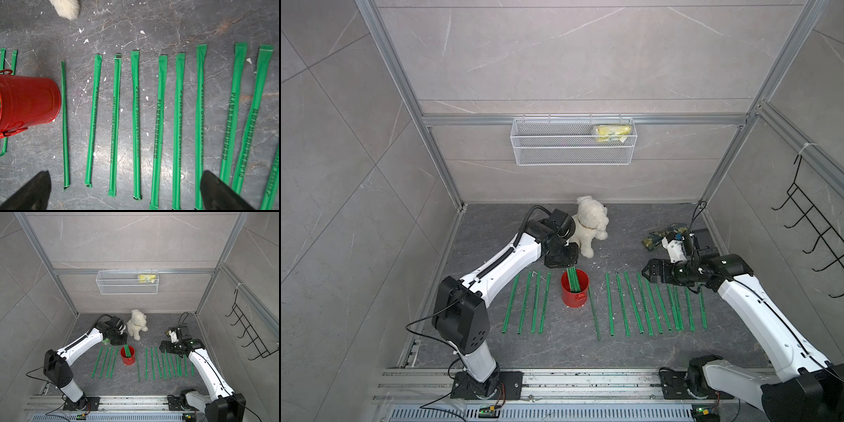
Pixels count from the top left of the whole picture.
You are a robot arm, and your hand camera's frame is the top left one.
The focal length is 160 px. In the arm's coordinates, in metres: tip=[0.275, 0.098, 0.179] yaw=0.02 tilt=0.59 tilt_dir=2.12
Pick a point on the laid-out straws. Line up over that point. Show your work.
Laid-out straws: pixel (178, 119)
Spot straight below the gripper: (161, 127)
Error right in the image ≈ 0.026 m
Error up in the image ≈ 0.014 m
Image right, in the arm's axes = (cos(yaw), sin(yaw)) = (cos(0.02), sin(0.02)) = (1.000, 0.020)
Image up, in the arm's axes = (-sin(yaw), cos(yaw)) = (-0.020, 1.000)
Move = error right × image right + error up × image up = 0.026 × (1.000, 0.020) + 0.014 × (-0.020, 1.000) = (0.026, 0.015) m
New position = tip + move = (0.275, 0.098) + (0.026, 0.015) = (0.301, 0.113) m
Length of the move = √(0.026² + 0.015²) = 0.030 m
Lined up before moving (within 0.02 m)? 0.030 ≥ 0.02, so no
